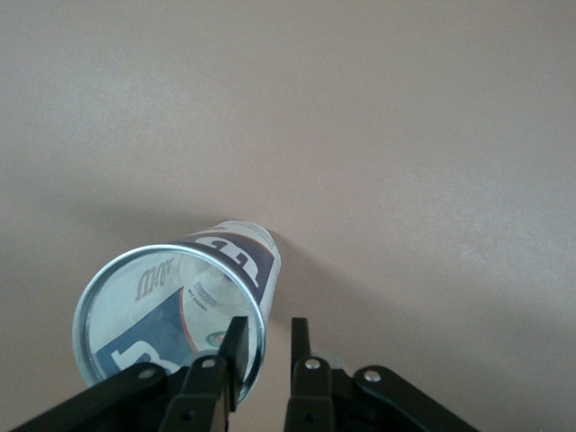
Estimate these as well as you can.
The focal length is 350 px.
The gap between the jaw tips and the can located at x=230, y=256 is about 4.9 cm.
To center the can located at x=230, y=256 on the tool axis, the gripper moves 1.8 cm left and 4.5 cm up.
